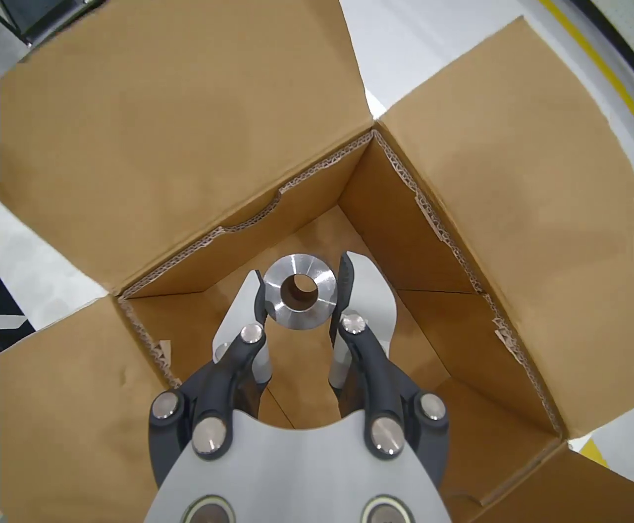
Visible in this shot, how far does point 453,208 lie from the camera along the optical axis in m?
0.170

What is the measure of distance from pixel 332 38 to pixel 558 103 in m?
0.158

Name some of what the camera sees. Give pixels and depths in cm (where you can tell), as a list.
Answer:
- bare box floor [307, 356]: 31.9 cm
- shiny metal ring [320, 283]

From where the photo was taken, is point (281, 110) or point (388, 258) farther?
point (388, 258)

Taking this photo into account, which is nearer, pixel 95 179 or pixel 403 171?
pixel 95 179

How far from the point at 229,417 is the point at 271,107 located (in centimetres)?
16.6

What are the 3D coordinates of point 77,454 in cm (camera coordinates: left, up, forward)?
(14.4, -11.5, 13.6)

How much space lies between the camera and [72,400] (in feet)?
0.470

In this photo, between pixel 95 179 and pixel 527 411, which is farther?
pixel 527 411

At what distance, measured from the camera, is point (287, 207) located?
216 millimetres

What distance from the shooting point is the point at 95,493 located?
0.134 m

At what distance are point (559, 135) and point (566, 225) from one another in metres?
0.062

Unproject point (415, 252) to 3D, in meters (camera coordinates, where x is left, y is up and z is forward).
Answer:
(-0.102, 0.013, 0.232)

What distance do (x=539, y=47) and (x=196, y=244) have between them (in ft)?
0.918

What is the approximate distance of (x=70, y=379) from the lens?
0.146m

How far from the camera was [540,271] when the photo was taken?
16.2 cm

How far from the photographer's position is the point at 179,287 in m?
0.230

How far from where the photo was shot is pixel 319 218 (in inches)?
12.93
